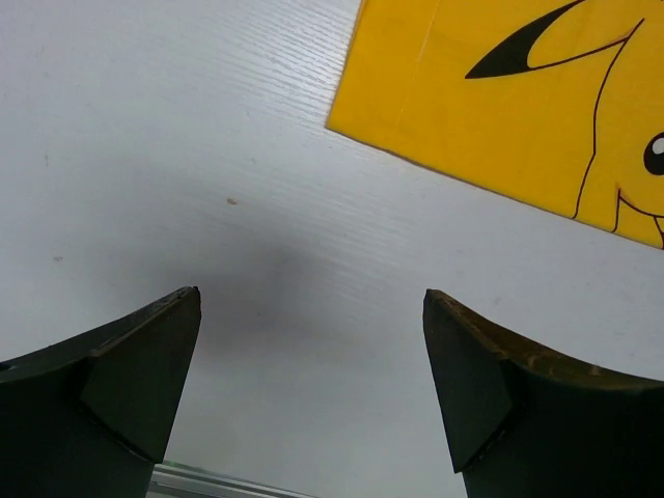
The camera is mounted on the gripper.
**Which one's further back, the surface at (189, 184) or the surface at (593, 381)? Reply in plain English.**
The more distant is the surface at (189, 184).

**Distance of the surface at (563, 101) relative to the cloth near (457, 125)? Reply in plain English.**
Roughly 71 mm.

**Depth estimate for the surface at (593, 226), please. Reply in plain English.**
283 mm or so.

